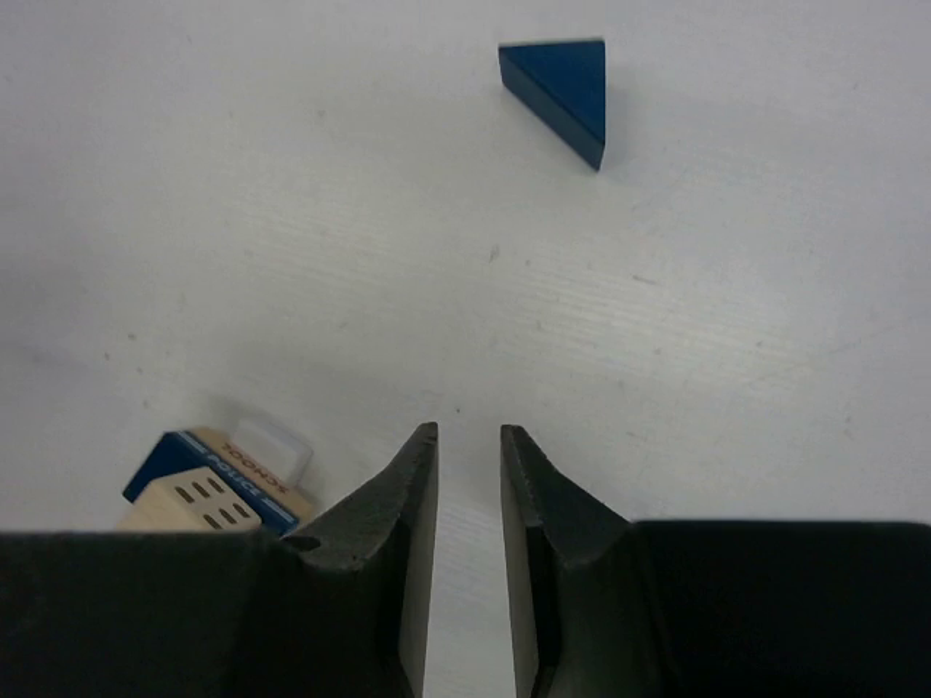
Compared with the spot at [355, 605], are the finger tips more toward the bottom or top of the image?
top

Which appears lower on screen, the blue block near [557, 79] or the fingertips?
the fingertips

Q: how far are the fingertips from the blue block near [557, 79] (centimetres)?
14 centimeters

